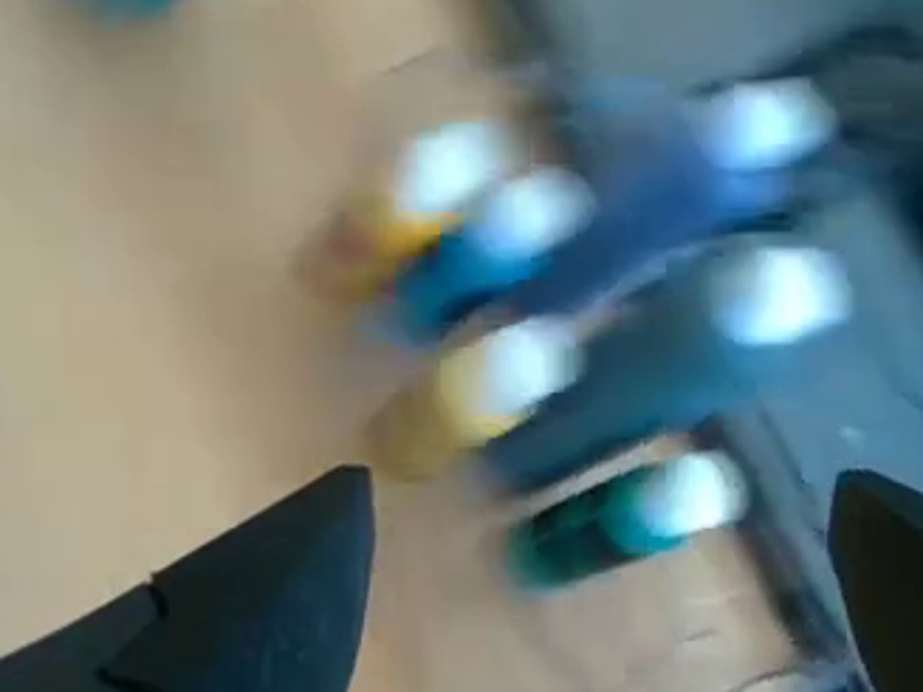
Q1. Before grasping the white cap seen at (766, 120), what lateral and vertical alignment move is needed? (Unit: m)
A1. 0.078 metres right and 0.017 metres up to line up with the white cap seen at (766, 120).

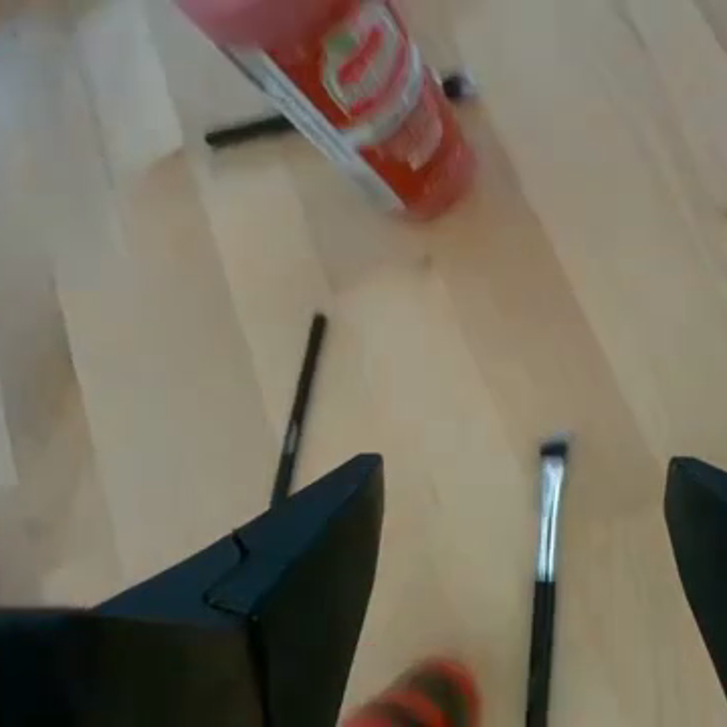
Q2. Before grasping the pink bottle seen at (324, 51), what lateral and vertical alignment move is needed? (Unit: m)
A2. 0.048 metres left and 0.076 metres up to line up with the pink bottle seen at (324, 51).

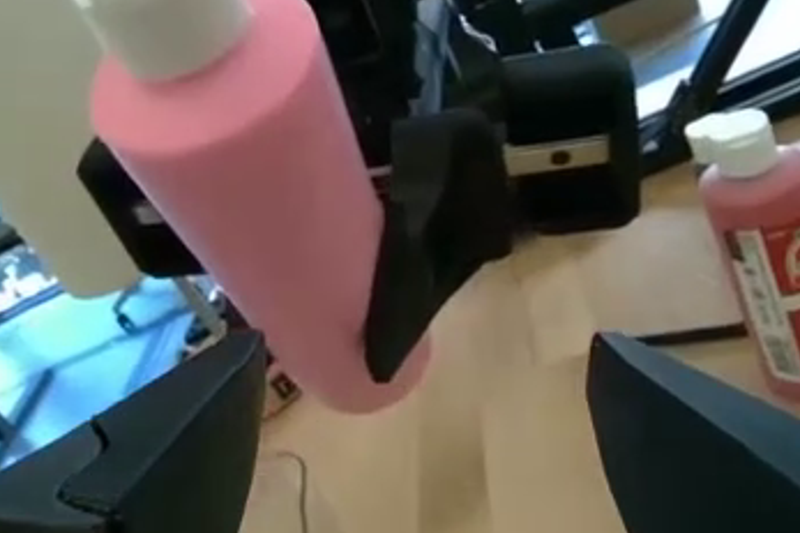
Q3. Before grasping the pink bottle seen at (222, 123), what lateral and vertical alignment move is needed? (Unit: m)
A3. 0.034 metres left and 0.028 metres up to line up with the pink bottle seen at (222, 123).

